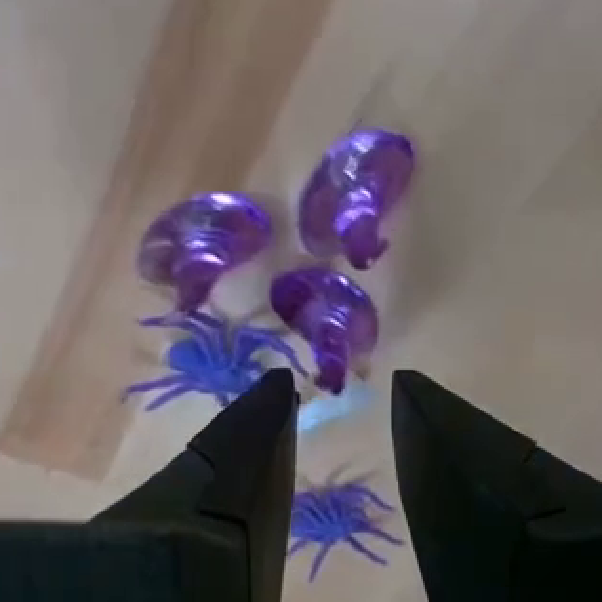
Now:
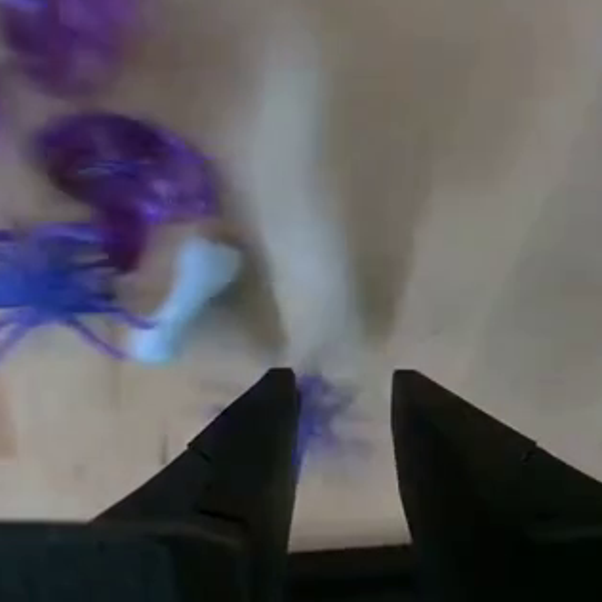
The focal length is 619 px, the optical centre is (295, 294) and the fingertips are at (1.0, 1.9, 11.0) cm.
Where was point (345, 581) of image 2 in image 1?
out of view
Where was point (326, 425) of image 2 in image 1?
[354, 534]
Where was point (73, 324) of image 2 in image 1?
[220, 399]
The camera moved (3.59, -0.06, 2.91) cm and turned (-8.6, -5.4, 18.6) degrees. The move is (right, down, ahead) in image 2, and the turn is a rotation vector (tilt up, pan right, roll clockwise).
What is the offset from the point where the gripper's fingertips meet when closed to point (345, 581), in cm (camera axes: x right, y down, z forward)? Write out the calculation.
Same point in image 1: out of view, so can't triangulate
Estimated depth ≈ 16.0 cm
Right of the camera = (x - centre x) * depth / focal length = (345 - 295) * 16.0 / 619 = 1.3 cm
Down from the camera = (y - centre y) * depth / focal length = (581 - 294) * 16.0 / 619 = 7.4 cm
From the fingertips = (right, down, depth) - fingertips = (1.3, 7.4, 16.0) - (1.0, 1.9, 11.0) = (0.3, 5.5, 5.0) cm
Between the fingers? no
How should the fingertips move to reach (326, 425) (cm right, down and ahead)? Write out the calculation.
Same point in image 1: (354, 534)
Lens distortion: small
With the camera's turn undone = (354, 534) rotated by (8.6, 5.4, -18.6) degrees = (466, 398)
Parallax in x = 466 - 326 = 140 px
Pixels from centre = 466 - 295 = 171 px
Depth = (focal length * move right - pixels from centre * move ahead) / parallax = (619 * 3.59 - 171 * 2.91) / 140 = (2222.21 - 497.61) / 140 = 1724.6 / 140 = 12.3 cm
Right of the camera = (x - centre x) * depth / focal length = (326 - 295) * 12.3 / 619 = 0.6 cm
Down from the camera = (y - centre y) * depth / focal length = (425 - 294) * 12.3 / 619 = 2.6 cm
From the fingertips = (right, down, depth) - fingertips = (0.6, 2.6, 12.3) - (1.0, 1.9, 11.0) = (-0.4, 0.7, 1.3) cm
Between the fingers? maybe
